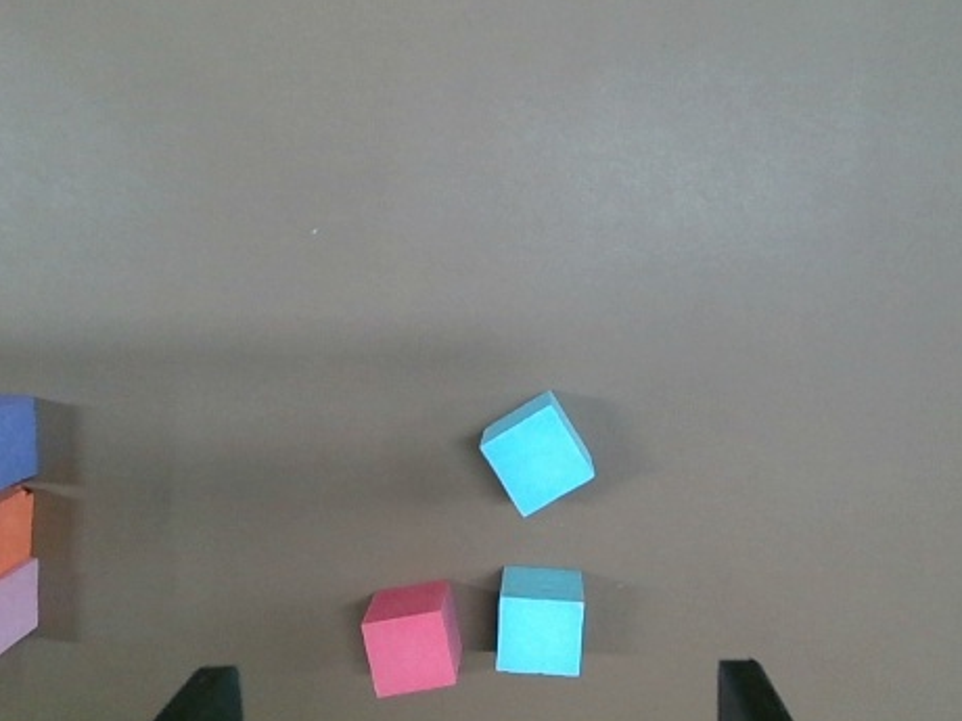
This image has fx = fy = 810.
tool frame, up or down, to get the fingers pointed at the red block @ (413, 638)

down

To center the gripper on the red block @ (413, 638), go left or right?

left

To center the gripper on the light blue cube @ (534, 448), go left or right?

right

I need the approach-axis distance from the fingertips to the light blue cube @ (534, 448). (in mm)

397 mm

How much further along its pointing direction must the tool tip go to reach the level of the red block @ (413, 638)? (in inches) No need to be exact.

16 in

